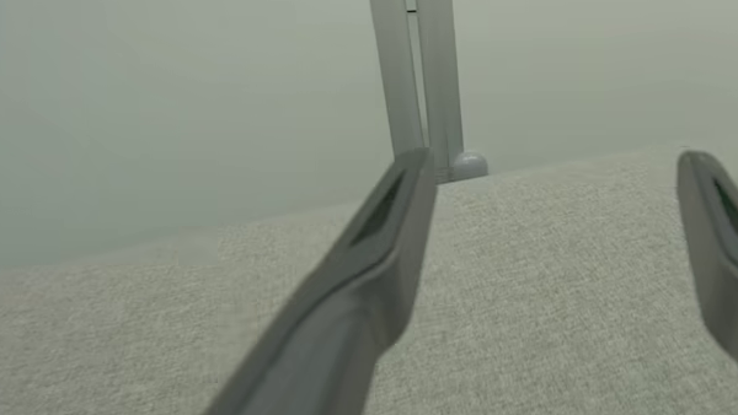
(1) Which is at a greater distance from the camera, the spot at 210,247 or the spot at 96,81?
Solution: the spot at 96,81
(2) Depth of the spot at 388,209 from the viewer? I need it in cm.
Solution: 9.2 cm
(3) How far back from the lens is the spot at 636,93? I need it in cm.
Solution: 66.0 cm
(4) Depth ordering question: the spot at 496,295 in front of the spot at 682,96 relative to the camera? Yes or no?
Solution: yes
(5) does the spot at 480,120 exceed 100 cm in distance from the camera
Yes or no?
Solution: no
